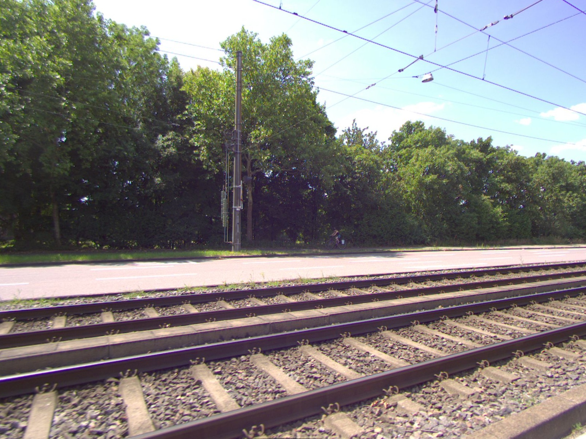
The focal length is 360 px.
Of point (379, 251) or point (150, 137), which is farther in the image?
point (150, 137)

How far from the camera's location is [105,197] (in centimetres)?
2469

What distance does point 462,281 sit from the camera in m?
8.69

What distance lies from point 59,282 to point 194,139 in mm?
16077

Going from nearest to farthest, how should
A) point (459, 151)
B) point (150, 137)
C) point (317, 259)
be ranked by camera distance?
point (317, 259) < point (150, 137) < point (459, 151)

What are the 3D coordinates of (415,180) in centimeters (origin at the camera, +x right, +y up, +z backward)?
(1131, 345, -3329)

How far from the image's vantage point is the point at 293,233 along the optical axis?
32.8 meters

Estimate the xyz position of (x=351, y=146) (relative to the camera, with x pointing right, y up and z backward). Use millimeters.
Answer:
(5073, 6081, -31478)

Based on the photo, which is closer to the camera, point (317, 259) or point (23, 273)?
point (23, 273)

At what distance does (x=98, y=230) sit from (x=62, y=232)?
2.20 metres

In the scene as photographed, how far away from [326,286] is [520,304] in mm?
3811

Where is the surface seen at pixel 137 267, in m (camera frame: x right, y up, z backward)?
(-5.27, -1.58, -12.15)

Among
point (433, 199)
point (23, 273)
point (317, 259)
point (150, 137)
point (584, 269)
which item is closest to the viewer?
point (23, 273)

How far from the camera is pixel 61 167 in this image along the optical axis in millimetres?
18822

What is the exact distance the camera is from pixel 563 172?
4163 centimetres

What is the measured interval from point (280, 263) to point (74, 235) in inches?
634

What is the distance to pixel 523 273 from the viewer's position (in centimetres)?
1015

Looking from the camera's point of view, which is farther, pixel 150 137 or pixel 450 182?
pixel 450 182

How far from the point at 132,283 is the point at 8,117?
15.2 metres

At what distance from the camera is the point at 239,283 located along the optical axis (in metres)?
8.17

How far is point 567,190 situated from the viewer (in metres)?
44.1

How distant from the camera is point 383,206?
31492mm

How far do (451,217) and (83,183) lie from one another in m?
31.1
